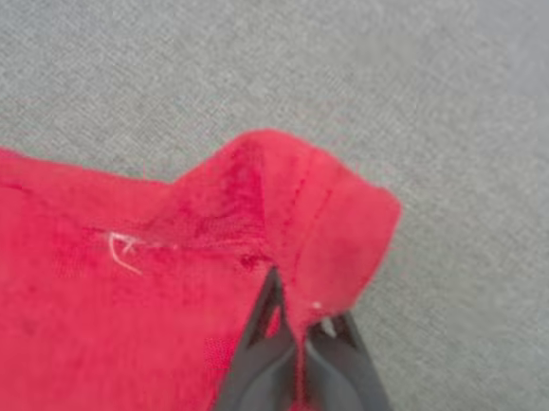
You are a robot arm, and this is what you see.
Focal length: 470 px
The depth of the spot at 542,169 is 0.217 m.
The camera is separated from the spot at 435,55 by 0.232 m.
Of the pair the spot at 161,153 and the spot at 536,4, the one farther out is the spot at 536,4.
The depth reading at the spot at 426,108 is 0.221 m.
